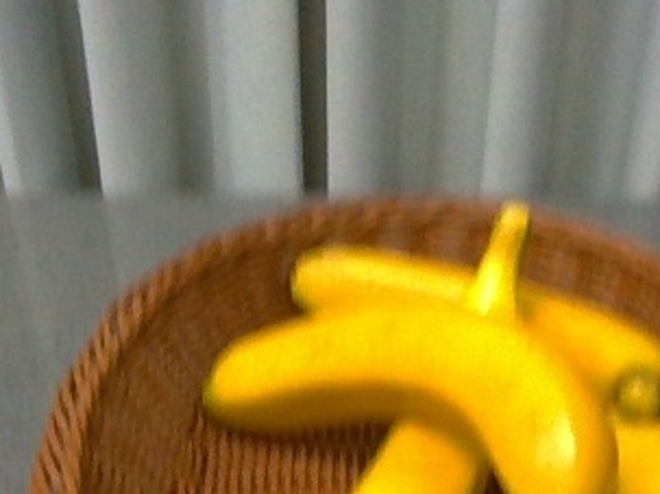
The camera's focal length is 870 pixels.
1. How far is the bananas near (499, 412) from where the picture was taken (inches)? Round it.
Roughly 11 inches.
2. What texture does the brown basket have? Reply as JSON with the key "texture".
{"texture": "woven"}
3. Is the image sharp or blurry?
The image is somewhat blurry and grainy.
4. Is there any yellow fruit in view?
Yes, there are yellow bananas in view.
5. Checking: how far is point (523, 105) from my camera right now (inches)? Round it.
Roughly 25 inches.
